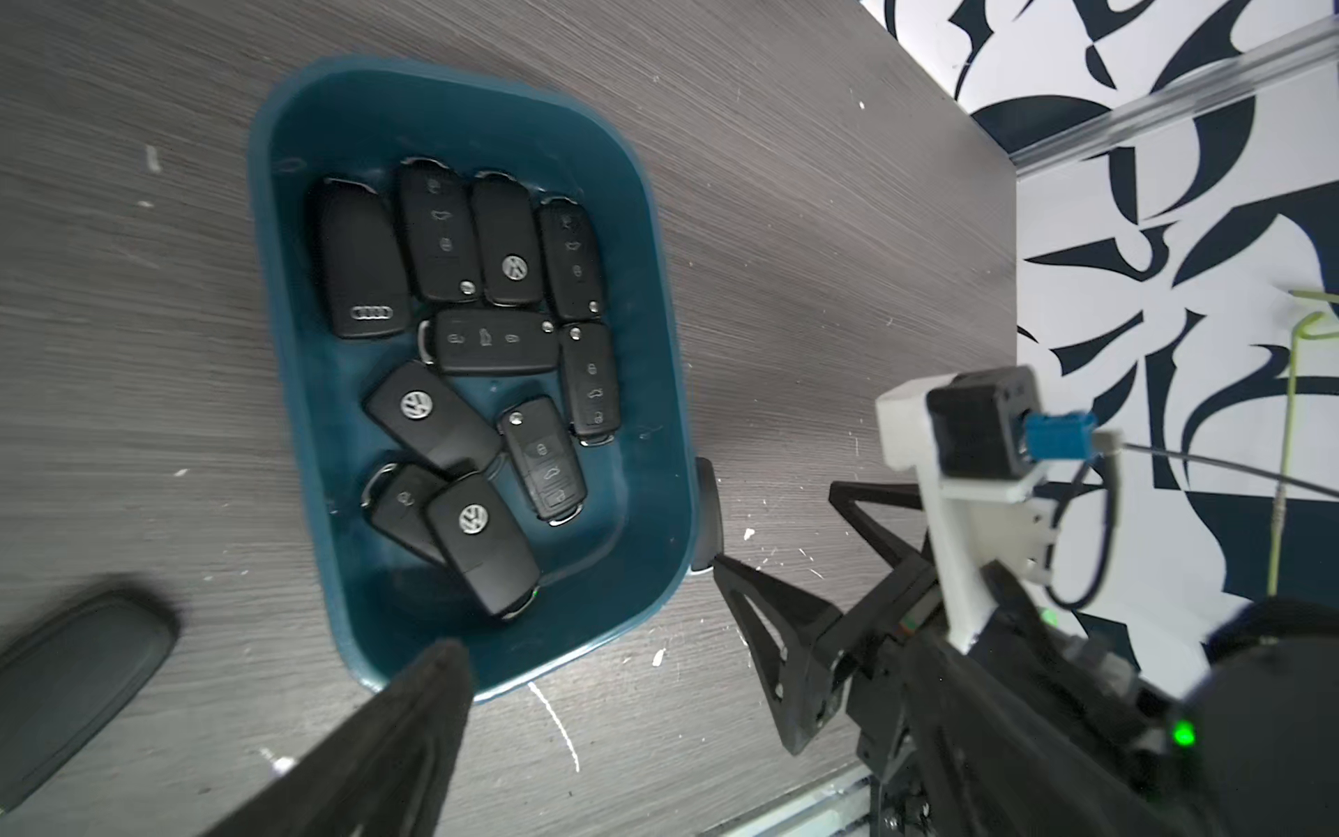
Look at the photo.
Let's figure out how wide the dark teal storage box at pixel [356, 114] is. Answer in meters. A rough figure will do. about 0.17 meters
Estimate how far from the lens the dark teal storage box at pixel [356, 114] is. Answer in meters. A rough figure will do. about 0.19 meters
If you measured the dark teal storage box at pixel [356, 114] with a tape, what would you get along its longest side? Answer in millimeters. about 248 millimeters
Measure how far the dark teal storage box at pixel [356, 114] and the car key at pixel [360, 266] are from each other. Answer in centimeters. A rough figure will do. about 6 centimeters
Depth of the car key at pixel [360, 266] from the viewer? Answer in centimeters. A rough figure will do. about 21 centimeters
